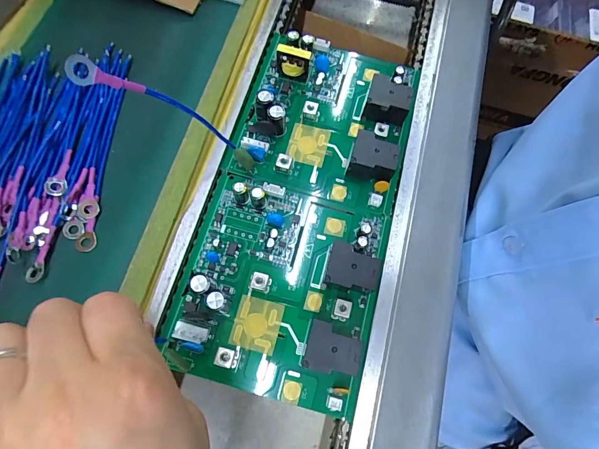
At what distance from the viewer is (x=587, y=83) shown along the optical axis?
21.5 centimetres

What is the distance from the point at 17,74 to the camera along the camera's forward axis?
0.266m

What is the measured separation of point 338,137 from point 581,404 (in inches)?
8.08

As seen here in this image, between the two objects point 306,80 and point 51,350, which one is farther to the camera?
point 306,80

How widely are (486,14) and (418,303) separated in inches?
10.00

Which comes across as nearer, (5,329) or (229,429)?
(5,329)

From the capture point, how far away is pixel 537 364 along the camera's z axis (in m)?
0.187

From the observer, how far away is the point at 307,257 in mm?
240

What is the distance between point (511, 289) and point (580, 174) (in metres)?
0.073

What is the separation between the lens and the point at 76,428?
0.107 meters

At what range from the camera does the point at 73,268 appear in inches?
8.71

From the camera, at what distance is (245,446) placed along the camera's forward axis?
293 millimetres

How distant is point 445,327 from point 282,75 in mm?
214

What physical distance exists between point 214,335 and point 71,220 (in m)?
0.116

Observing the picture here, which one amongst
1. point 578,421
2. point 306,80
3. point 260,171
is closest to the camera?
point 578,421

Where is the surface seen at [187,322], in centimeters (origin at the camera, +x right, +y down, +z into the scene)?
(-6.8, 6.0, 22.0)

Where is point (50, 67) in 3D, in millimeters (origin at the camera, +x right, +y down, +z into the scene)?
(-186, -117, 271)

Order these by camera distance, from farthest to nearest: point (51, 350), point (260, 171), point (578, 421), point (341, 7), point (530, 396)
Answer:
1. point (341, 7)
2. point (260, 171)
3. point (530, 396)
4. point (578, 421)
5. point (51, 350)

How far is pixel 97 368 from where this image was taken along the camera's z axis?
11.8 centimetres

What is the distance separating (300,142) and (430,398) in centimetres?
18.4

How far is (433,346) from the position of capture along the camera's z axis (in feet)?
0.700

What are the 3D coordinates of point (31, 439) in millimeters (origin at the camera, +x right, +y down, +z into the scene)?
(-78, 62, 105)

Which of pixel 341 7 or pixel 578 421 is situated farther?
pixel 341 7
